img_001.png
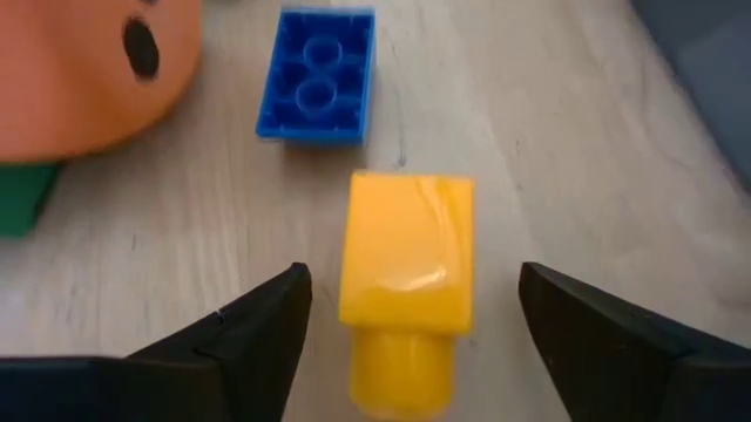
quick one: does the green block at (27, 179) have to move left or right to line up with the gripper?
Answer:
right
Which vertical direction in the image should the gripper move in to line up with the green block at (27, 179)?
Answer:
up
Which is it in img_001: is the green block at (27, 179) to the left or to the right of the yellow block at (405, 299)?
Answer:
left
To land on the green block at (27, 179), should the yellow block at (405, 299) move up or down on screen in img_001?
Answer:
up
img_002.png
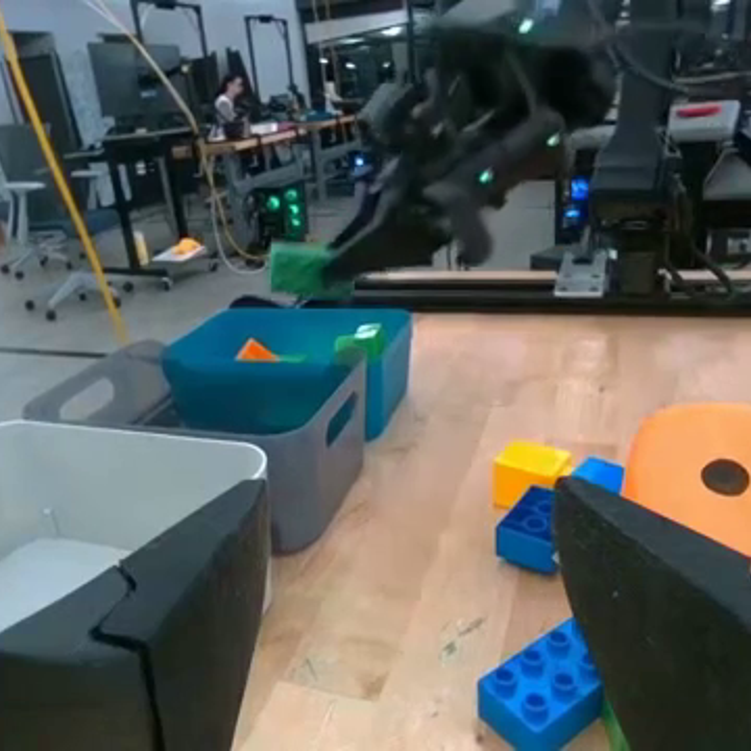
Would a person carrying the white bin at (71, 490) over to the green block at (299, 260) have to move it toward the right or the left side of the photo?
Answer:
right
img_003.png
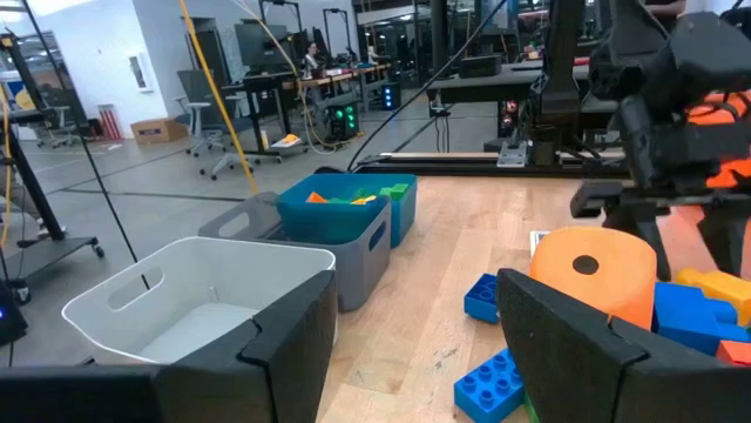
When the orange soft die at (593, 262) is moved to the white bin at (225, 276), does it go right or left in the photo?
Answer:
left
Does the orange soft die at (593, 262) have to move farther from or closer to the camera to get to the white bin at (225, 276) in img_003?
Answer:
farther
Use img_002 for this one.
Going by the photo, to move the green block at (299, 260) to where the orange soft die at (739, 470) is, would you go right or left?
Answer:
right
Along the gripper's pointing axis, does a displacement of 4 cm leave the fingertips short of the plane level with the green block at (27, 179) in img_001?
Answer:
no
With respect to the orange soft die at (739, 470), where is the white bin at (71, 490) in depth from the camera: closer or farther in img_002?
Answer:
farther
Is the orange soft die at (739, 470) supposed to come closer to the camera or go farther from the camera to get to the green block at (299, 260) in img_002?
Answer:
farther
